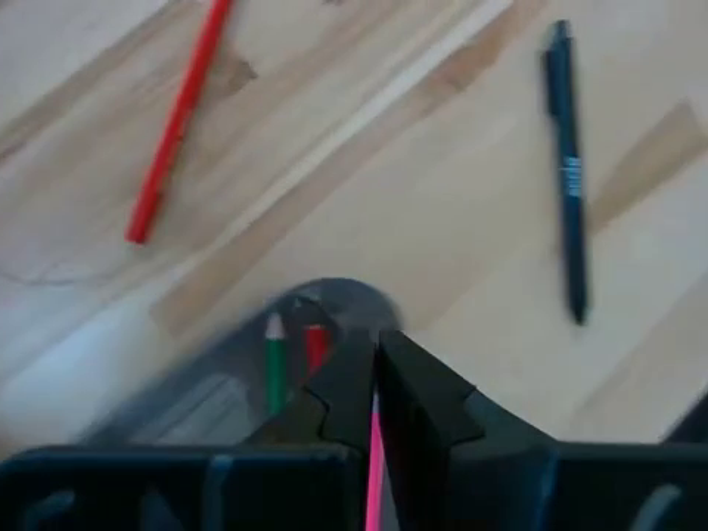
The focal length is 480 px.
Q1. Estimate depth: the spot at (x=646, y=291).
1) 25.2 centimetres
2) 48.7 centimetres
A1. 1) 25.2 centimetres

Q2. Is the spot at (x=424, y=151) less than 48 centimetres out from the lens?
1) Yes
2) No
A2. 1) Yes

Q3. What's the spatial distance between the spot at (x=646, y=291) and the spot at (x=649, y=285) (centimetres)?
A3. 0.4 centimetres

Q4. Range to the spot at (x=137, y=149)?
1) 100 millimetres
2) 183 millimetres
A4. 2) 183 millimetres

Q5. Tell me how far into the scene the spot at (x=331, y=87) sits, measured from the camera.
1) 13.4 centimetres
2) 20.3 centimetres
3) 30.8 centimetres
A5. 2) 20.3 centimetres

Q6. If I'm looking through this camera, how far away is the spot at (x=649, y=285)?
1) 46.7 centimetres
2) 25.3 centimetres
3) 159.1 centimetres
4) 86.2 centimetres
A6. 2) 25.3 centimetres

